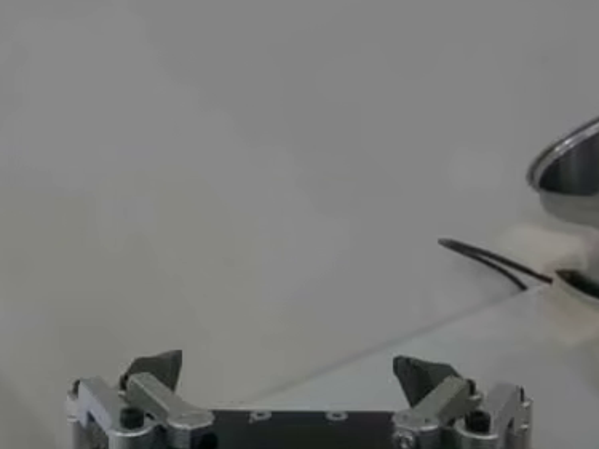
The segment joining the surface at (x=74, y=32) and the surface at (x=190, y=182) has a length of 216 millimeters.
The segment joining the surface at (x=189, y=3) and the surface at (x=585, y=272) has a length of 485 millimeters.
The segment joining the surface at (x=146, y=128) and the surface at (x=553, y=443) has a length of 526 millimeters.
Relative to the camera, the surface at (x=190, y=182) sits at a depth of 641 millimeters.
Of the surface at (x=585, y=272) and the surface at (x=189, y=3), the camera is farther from the surface at (x=189, y=3).
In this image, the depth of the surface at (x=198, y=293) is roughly 670 millimeters.
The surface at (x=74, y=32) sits 592 millimeters from the camera.
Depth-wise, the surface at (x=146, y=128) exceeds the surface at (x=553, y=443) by 169 millimeters.
